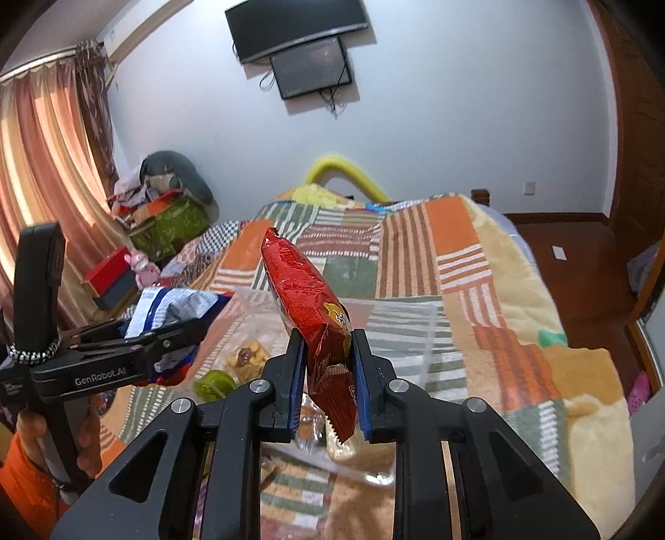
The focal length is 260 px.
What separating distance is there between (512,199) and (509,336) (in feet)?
4.88

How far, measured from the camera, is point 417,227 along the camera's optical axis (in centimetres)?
56.9

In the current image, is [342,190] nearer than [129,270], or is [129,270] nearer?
[129,270]

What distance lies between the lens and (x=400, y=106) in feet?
3.64

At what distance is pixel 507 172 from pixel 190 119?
204.7 centimetres

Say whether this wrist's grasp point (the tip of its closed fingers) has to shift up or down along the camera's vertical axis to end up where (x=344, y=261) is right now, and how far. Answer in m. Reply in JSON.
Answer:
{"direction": "up", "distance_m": 0.066}

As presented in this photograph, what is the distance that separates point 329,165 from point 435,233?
1026mm

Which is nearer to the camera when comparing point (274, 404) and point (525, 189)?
point (274, 404)

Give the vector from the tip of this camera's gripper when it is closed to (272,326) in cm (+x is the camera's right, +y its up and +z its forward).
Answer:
(-7.7, -3.7, 23.3)

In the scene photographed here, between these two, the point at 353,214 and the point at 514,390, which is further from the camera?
the point at 353,214

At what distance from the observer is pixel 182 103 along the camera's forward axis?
1226mm

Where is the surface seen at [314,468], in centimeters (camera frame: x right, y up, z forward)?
(-1.0, -17.4, 18.5)

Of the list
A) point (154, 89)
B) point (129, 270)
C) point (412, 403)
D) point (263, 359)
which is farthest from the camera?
point (154, 89)

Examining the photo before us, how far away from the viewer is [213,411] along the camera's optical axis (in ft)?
0.22

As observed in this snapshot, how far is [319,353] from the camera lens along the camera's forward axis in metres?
0.10

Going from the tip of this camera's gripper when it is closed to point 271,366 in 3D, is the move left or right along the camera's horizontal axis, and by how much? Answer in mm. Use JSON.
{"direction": "left", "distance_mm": 21}

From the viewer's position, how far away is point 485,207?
22.48 inches

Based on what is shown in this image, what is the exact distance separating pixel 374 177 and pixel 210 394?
1.42 metres

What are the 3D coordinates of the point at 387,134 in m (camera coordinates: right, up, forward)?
(0.340, 0.777, 1.226)

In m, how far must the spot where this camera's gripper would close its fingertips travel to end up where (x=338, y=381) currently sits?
0.03

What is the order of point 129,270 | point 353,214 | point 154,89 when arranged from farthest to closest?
point 154,89 → point 129,270 → point 353,214

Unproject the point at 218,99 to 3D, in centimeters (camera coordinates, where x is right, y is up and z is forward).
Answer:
(-65.5, 108.9, 120.7)

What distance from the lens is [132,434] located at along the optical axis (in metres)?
0.28

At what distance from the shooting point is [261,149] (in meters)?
1.40

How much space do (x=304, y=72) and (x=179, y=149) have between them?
3.367 ft

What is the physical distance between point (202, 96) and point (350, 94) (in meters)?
0.93

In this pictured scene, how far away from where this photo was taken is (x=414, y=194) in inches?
55.89
